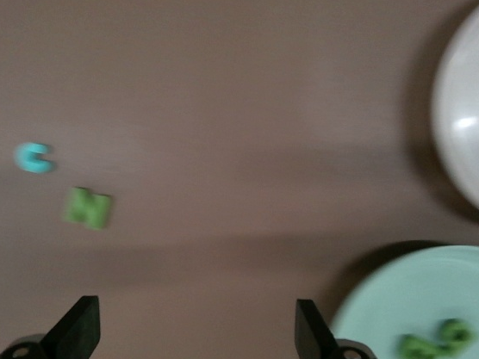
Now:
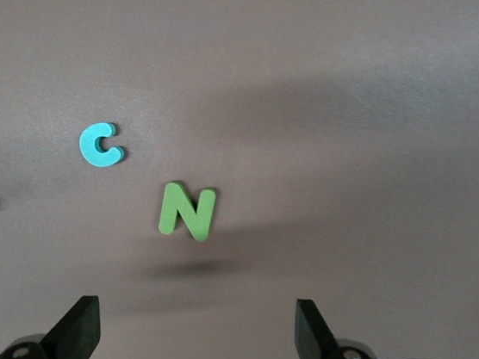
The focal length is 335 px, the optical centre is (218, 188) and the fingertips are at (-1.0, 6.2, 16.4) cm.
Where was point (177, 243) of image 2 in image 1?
[80, 229]
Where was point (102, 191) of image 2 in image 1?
[32, 189]
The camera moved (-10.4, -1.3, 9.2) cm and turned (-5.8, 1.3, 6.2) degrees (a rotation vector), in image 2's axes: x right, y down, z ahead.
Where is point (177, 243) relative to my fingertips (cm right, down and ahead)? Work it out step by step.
Same point in image 1: (80, 229)
Lens distortion: small
Without the rotation = (80, 229) rotated by (5.8, -1.3, -6.2) degrees = (76, 210)
Parallax in x = 76 − 177 = -101 px
Pixels from centre = 76 − 218 = -142 px
Depth = (focal length × move right − pixels from centre × move ahead) / parallax = (335 × (-10.4) − (-142) × 9.2) / (-101) = (-3484 − (-1306.4)) / (-101) = -2177.6 / (-101) = 21.6 cm
Right of the camera = (x − centre x) × depth / focal length = (177 − 218) × 21.6 / 335 = -2.6 cm
Down from the camera = (y − centre y) × depth / focal length = (243 − 188) × 21.6 / 335 = 3.5 cm
Offset = (right, down, depth) − fingertips = (-2.6, 3.5, 21.6) − (-1.0, 6.2, 16.4) = (-1.6, -2.7, 5.2) cm
Is that point where the fingertips would close? no
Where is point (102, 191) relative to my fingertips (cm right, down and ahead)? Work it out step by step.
Same point in image 1: (32, 189)
Lens distortion: small
Without the rotation = (32, 189) rotated by (5.8, -1.3, -6.2) degrees = (21, 176)
Parallax in x = 21 − 102 = -81 px
Pixels from centre = 21 − 218 = -197 px
Depth = (focal length × move right − pixels from centre × move ahead) / parallax = (335 × (-10.4) − (-197) × 9.2) / (-81) = (-3484 − (-1812.4)) / (-81) = -1671.6 / (-81) = 20.6 cm
Right of the camera = (x − centre x) × depth / focal length = (102 − 218) × 20.6 / 335 = -7.1 cm
Down from the camera = (y − centre y) × depth / focal length = (191 − 188) × 20.6 / 335 = 0.2 cm
Offset = (right, down, depth) − fingertips = (-7.1, 0.2, 20.6) − (-1.0, 6.2, 16.4) = (-6.1, -6.0, 4.2) cm
Is that point where the fingertips would close? no
